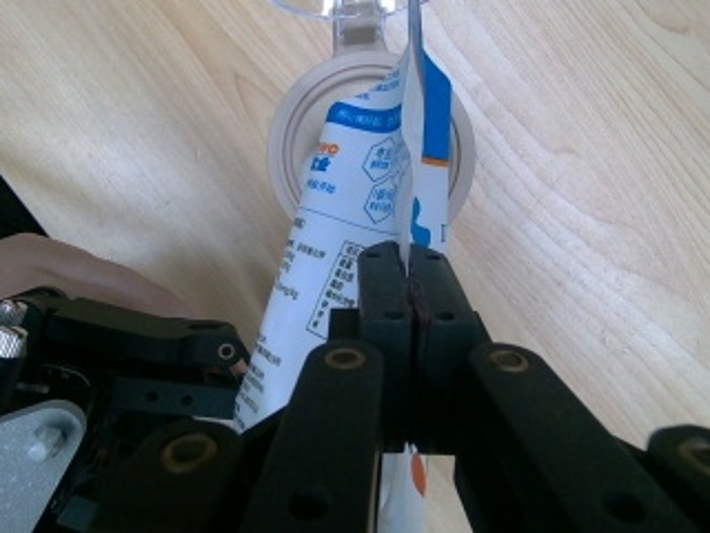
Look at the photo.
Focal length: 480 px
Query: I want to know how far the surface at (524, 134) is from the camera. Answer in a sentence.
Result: The camera sees the surface at (524, 134) at a depth of 28 centimeters.
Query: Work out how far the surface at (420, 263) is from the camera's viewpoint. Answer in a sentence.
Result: In this image, the depth of the surface at (420, 263) is roughly 10 centimeters.
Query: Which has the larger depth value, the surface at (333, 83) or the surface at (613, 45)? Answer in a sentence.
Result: Out of the surface at (333, 83) and the surface at (613, 45), the one further from the camera is the surface at (613, 45).
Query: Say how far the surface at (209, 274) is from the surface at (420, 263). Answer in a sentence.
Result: From the surface at (209, 274) to the surface at (420, 263) it is 19 centimeters.
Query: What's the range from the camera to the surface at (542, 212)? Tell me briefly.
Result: The depth of the surface at (542, 212) is 28 centimeters.
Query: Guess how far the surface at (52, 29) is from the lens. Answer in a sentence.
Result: Relative to the camera, the surface at (52, 29) sits at a depth of 27 centimeters.
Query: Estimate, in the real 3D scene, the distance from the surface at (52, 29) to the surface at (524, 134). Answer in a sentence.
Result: A straight line from the surface at (52, 29) to the surface at (524, 134) would be 27 centimeters long.
